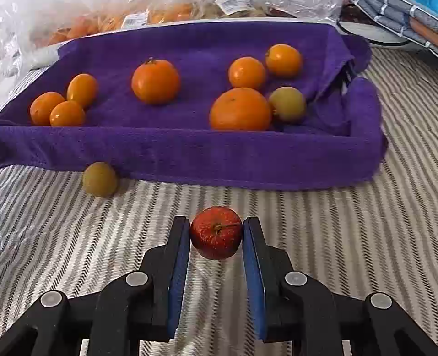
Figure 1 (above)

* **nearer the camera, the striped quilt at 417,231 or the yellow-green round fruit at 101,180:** the striped quilt
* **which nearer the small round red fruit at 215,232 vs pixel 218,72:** the small round red fruit at 215,232
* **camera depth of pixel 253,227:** 11.1 cm
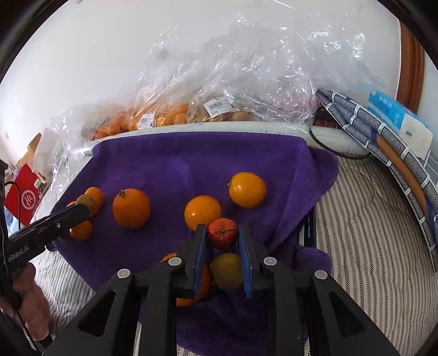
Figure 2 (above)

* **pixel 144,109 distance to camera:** 33.1 cm
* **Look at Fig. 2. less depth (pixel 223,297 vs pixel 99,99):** pixel 223,297
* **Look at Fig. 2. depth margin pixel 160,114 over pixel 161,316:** 24.9 cm
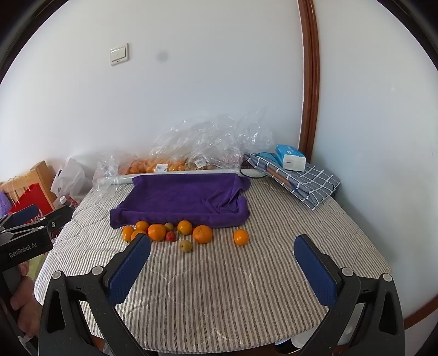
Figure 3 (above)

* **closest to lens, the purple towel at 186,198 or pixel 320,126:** the purple towel at 186,198
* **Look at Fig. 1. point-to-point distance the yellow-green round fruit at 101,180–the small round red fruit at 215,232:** 9.8 cm
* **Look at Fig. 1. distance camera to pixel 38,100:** 22.9 cm
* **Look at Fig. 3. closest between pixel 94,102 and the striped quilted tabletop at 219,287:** the striped quilted tabletop at 219,287
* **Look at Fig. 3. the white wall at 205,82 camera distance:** 57.0 cm
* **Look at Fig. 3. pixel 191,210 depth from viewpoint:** 44.3 cm
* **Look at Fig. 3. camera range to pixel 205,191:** 51.6 cm
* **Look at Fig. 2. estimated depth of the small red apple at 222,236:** 11.2 cm
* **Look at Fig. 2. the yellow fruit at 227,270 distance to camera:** 9.9 cm
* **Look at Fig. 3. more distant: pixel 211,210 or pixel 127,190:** pixel 127,190
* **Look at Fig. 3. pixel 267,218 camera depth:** 41.9 cm
